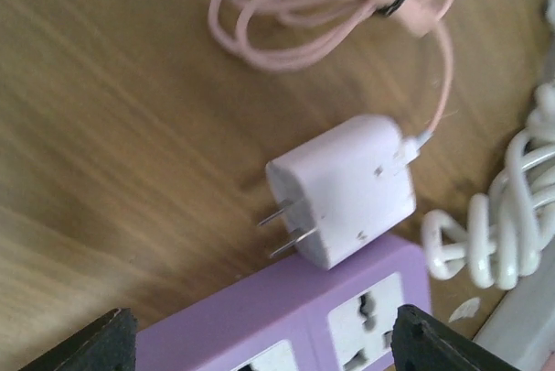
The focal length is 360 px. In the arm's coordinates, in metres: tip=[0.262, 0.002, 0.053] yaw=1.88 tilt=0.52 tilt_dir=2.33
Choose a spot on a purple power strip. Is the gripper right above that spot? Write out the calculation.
Purple power strip: pixel (283, 302)
Going straight down, the gripper lands at: (209, 270)
Offset right in the picture: about 0.017 m
Offset up in the picture: about -0.005 m
Picture right, in the arm's axes = (cos(yaw), sin(yaw)) = (cos(1.88), sin(1.88)) = (-0.304, 0.953)
Picture up, in the arm's axes = (-sin(yaw), cos(yaw)) = (-0.953, -0.304)
Move = offset right * picture right + offset up * picture up = 0.017 * (-0.304, 0.953) + (-0.005) * (-0.953, -0.304) = (0.000, 0.018) m
Goal = tip + move = (0.262, 0.002) + (0.000, 0.018) = (0.262, 0.020) m
Distance to move = sqrt(0.000^2 + 0.018^2) = 0.018 m
Lined up (within 0.02 m)? 0.018 < 0.02, so yes
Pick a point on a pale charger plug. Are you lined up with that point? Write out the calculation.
Pale charger plug: pixel (342, 187)
Going straight down, the gripper lands at: (209, 270)
Offset right in the picture: about 0.038 m
Offset up in the picture: about 0.032 m
Picture right, in the arm's axes = (cos(yaw), sin(yaw)) = (cos(1.88), sin(1.88)) = (-0.304, 0.953)
Picture up, in the arm's axes = (-sin(yaw), cos(yaw)) = (-0.953, -0.304)
Move = offset right * picture right + offset up * picture up = 0.038 * (-0.304, 0.953) + 0.032 * (-0.953, -0.304) = (-0.042, 0.026) m
Goal = tip + move = (0.262, 0.002) + (-0.042, 0.026) = (0.220, 0.028) m
Distance to move = sqrt((-0.042)^2 + 0.026^2) = 0.049 m
Lined up (within 0.02 m)? 0.049 >= 0.02, so no
